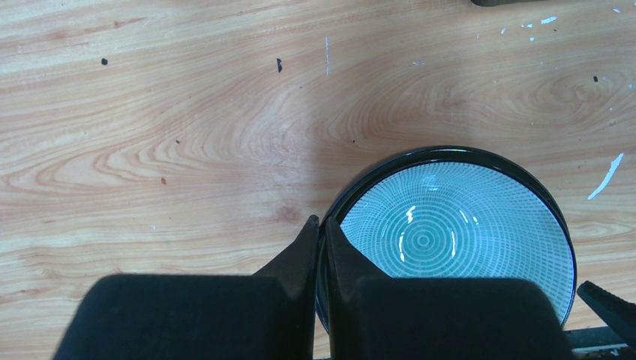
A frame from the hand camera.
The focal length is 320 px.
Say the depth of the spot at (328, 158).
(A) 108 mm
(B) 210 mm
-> B
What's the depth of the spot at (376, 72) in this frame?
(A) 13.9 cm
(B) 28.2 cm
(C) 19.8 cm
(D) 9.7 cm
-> C
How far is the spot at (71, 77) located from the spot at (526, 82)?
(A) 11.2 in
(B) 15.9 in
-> A
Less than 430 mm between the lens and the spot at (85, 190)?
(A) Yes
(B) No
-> A
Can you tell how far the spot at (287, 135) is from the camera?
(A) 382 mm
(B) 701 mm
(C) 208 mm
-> C
